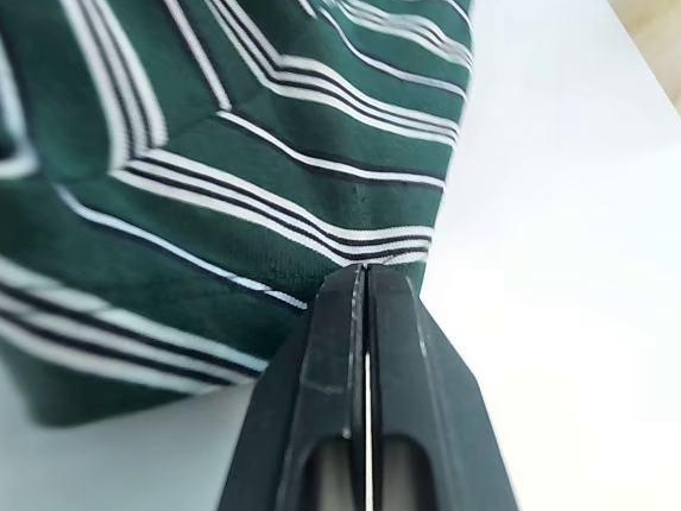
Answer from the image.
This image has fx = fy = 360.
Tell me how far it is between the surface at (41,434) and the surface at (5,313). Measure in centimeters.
2.9
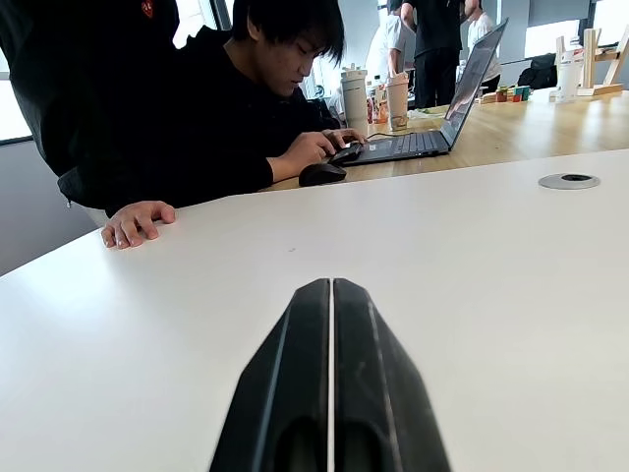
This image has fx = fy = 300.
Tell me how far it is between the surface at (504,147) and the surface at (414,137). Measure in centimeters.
32.6
